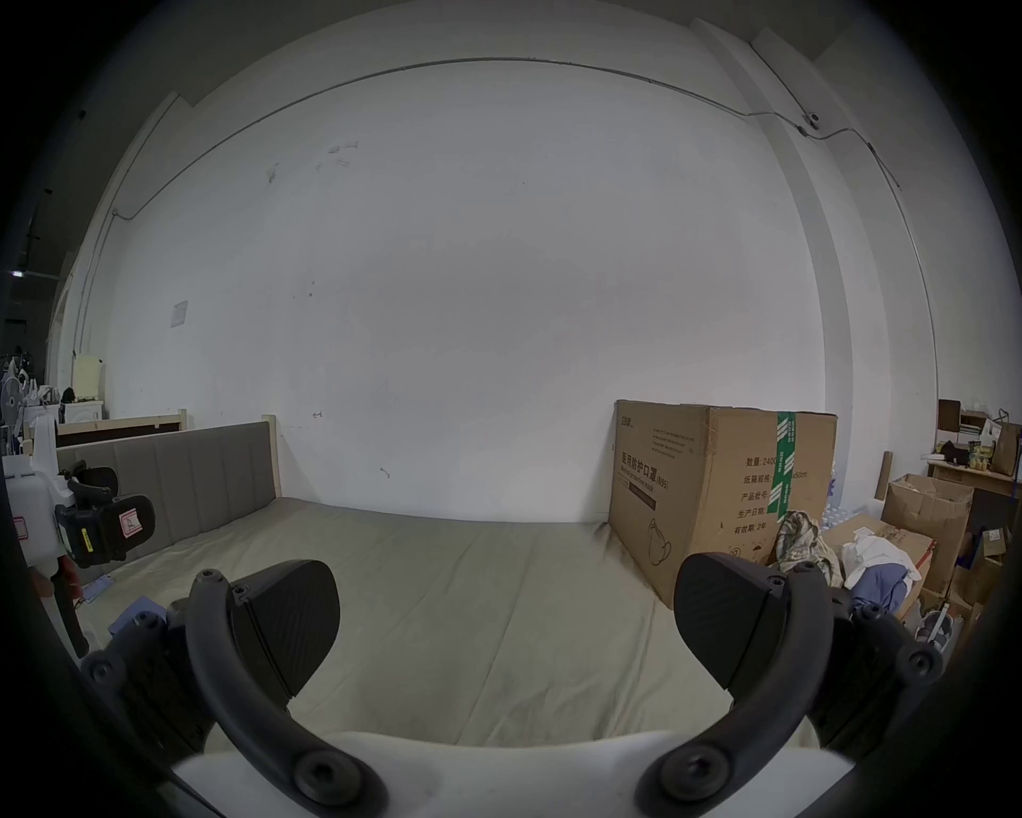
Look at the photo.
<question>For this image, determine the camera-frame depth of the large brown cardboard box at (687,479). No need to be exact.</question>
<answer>I'd say 24 inches.</answer>
